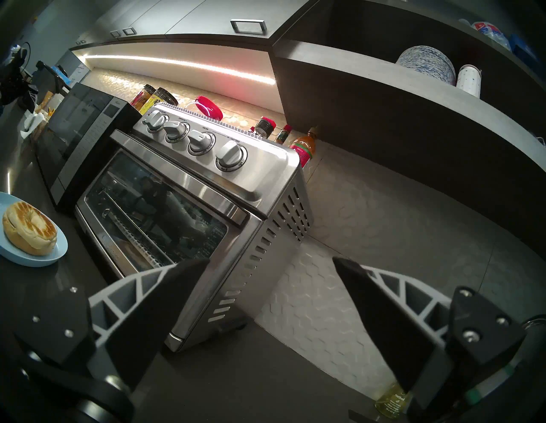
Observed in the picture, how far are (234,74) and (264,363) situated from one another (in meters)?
0.883

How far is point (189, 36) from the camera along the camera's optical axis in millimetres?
576

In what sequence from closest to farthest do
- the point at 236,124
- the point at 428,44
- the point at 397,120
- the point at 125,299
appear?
1. the point at 125,299
2. the point at 397,120
3. the point at 428,44
4. the point at 236,124

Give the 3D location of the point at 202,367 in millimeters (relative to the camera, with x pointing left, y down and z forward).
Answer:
(103, 246, 282)

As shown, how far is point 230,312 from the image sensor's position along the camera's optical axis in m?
0.343

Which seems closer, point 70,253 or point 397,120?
point 70,253

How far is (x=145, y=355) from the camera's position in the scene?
0.065 m

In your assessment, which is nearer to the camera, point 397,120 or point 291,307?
point 397,120

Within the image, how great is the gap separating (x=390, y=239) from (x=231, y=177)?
0.502 metres

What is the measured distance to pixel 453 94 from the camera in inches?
13.59

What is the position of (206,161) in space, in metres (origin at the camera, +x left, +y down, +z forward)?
(0.099, -0.071, 0.318)

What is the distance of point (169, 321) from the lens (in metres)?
0.079

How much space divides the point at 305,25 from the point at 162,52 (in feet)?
2.116

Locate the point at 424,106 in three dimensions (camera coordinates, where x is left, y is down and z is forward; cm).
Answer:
(-32.1, -20.7, 37.7)

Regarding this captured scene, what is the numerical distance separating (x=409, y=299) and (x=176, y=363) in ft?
1.055

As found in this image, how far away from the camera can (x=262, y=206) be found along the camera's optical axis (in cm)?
27.6

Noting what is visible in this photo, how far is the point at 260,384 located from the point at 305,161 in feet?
1.581

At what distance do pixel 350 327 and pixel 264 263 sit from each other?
1.185ft

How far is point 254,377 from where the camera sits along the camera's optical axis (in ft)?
1.082

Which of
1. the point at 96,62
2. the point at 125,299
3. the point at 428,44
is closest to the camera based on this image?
the point at 125,299

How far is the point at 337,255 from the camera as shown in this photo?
59.2cm

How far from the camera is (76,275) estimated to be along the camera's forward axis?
274 mm

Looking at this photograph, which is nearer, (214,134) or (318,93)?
(214,134)
